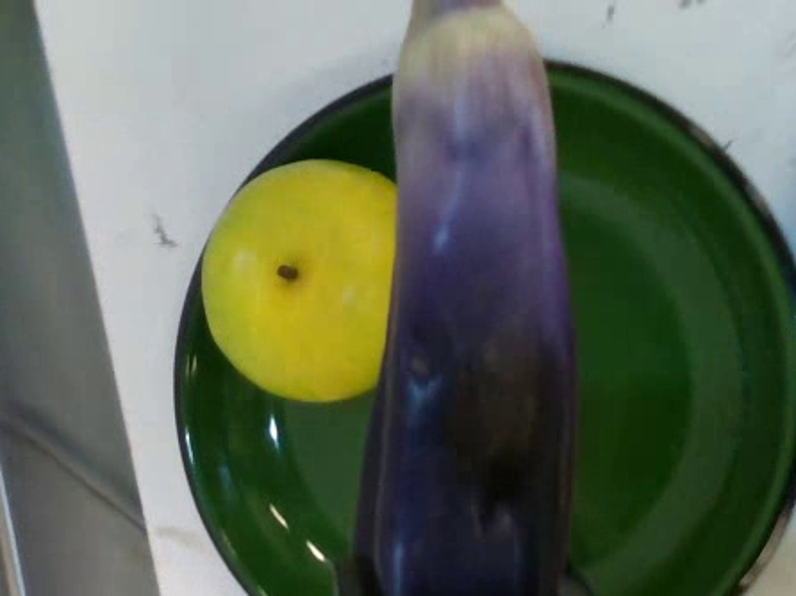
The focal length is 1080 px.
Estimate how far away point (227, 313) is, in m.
0.37
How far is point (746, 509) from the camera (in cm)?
34.1
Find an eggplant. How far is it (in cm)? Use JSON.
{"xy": [472, 393], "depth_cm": 15.6}
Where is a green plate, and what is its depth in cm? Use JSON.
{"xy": [686, 359], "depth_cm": 36.2}
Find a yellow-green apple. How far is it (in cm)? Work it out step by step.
Position in the image: (304, 277)
Edge pixels: (282, 397), (308, 161)
Apparent size = sqrt((308 - 282)^2 + (397 - 161)^2) = 237 px
Physical size ≈ 8.0 cm
Distance = focal length * physical size / apparent size = 1080 * 8.0 / 237 = 36.5 cm
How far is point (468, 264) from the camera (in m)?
0.15
